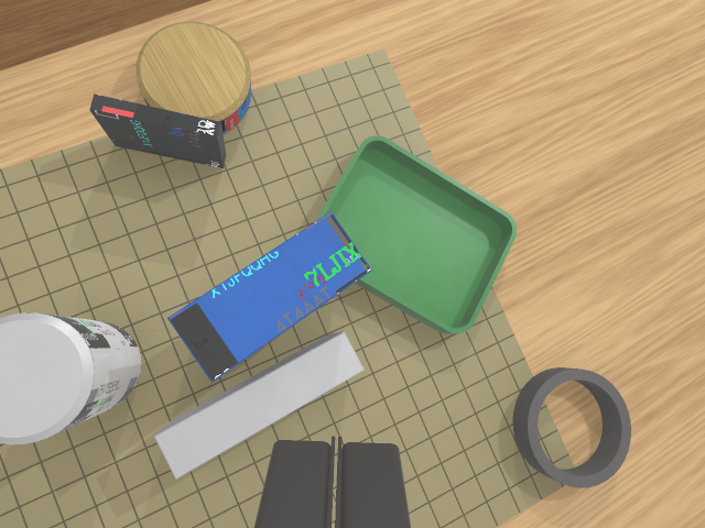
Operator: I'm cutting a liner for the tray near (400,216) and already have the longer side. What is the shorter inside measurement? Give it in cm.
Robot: 11
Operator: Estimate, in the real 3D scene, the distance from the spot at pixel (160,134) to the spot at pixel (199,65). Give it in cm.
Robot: 7
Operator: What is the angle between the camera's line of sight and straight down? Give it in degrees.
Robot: 14
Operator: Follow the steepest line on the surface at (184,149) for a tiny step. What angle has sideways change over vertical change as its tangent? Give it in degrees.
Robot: 0
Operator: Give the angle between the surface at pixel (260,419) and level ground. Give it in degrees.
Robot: 0
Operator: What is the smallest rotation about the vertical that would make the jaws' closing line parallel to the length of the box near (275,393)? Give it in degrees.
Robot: 31
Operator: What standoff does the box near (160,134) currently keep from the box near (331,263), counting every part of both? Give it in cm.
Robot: 10
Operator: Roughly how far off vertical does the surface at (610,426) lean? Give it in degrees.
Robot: 0
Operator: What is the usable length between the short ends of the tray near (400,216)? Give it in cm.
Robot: 14
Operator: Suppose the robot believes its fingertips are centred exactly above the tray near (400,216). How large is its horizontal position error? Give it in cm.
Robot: 16
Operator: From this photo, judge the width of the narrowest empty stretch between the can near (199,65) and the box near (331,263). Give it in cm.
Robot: 12
